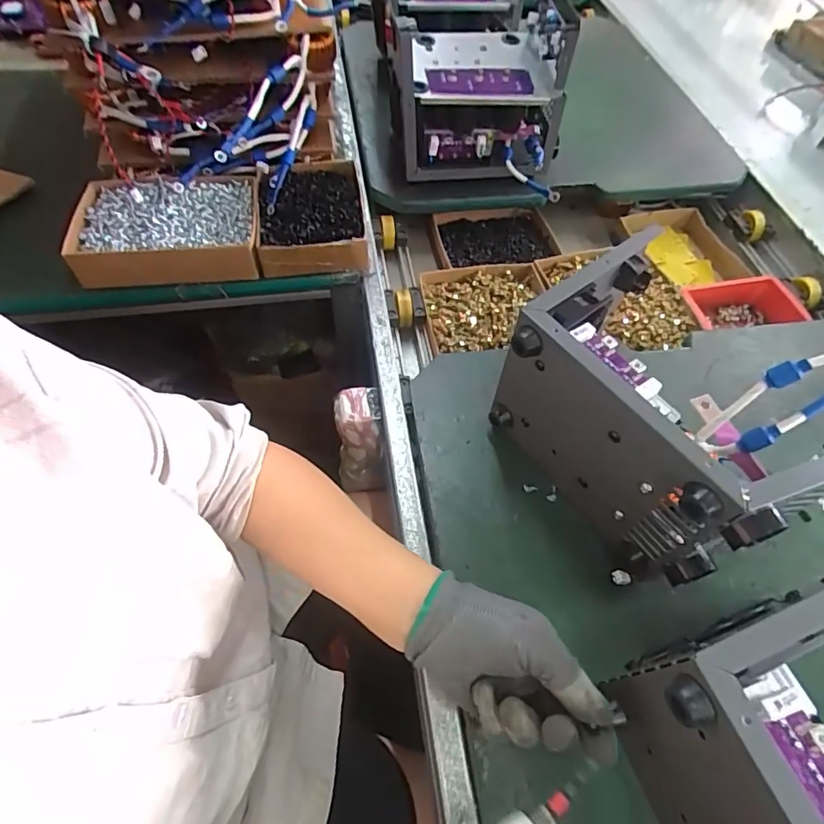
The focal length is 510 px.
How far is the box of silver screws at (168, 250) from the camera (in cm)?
62.0
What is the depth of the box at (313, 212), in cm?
65.1
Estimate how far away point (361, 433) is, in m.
0.573
